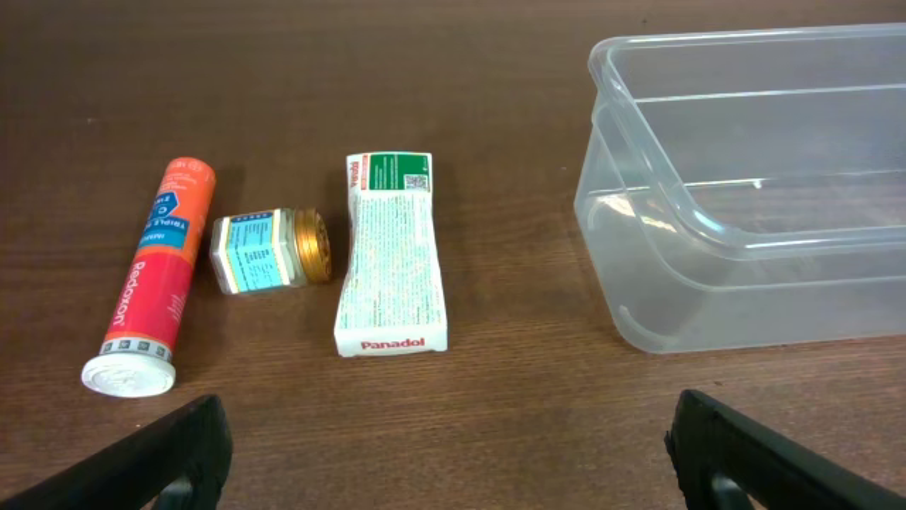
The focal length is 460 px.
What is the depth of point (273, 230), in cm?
22.4
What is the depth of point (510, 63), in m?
0.40
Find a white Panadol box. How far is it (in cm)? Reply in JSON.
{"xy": [392, 252], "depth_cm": 22.9}
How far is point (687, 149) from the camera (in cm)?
27.3
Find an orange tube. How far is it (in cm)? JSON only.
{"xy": [149, 276], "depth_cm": 21.8}
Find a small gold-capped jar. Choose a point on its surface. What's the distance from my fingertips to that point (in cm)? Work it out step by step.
Where the fingertips would meet: pixel (450, 418), depth ~ 9.5 cm
Small gold-capped jar: pixel (269, 251), depth ~ 22.0 cm
Forward = object depth - fingertip depth = 22.0 - 9.5 = 12.5 cm
Right of the fingertips ~ -8.8 cm
Down from the fingertips ~ -3.6 cm
Total distance = sqrt(forward**2 + right**2 + down**2) = sqrt(12.5**2 + (-8.8)**2 + (-3.6)**2) = 15.7 cm
